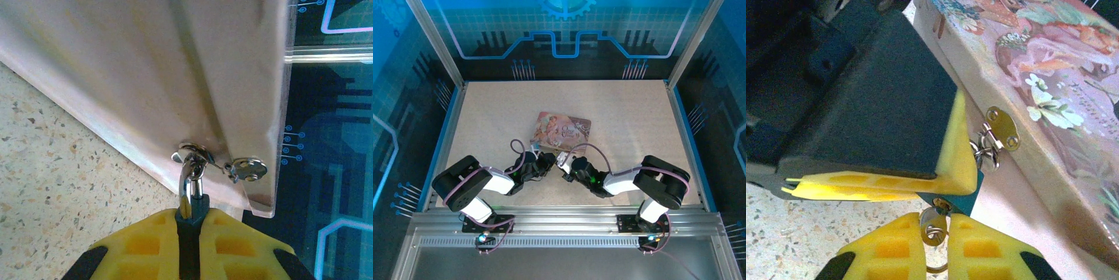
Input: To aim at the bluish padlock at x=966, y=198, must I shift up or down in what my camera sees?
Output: Up, in the image.
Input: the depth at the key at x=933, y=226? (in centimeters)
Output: I'd estimate 7.9 cm.
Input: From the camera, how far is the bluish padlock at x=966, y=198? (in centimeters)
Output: About 9.3 cm.
